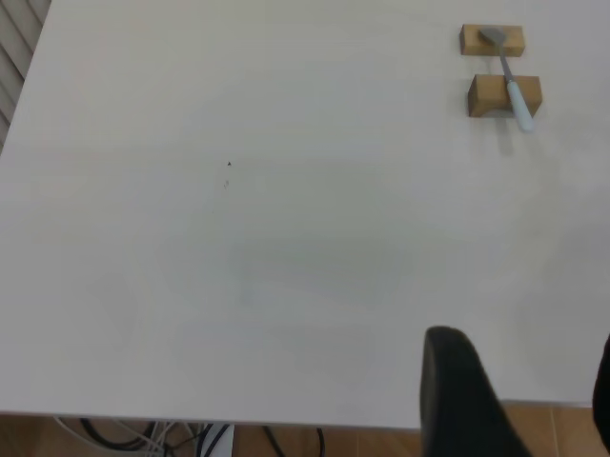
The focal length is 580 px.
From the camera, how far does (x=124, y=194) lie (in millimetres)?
543

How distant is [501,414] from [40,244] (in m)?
0.507

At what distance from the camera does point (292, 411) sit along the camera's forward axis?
456 millimetres

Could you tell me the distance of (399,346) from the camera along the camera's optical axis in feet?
1.569

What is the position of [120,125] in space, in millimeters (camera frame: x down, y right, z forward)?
(-109, -187, 577)

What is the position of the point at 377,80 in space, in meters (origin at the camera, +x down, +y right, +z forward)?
(-0.160, 0.068, 0.601)

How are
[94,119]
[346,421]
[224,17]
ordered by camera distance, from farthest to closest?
1. [224,17]
2. [94,119]
3. [346,421]

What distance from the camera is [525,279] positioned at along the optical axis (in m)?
0.504

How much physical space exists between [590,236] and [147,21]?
0.498 m

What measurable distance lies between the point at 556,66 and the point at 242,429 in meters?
1.066

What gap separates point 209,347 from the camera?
1.570 ft

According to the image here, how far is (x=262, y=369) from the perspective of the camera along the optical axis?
0.470 m

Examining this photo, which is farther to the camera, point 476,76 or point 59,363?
point 476,76

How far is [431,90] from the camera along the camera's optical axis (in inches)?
23.41

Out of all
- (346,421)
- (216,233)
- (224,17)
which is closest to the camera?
(346,421)

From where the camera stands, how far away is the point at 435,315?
48.9cm

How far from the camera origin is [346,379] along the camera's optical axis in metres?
0.466

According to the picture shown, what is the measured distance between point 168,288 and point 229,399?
109mm

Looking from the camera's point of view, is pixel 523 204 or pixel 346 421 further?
pixel 523 204

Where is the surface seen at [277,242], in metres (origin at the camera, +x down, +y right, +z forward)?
(0.006, -0.030, 0.520)

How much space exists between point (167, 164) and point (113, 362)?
0.191 metres

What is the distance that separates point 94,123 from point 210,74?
12.5cm
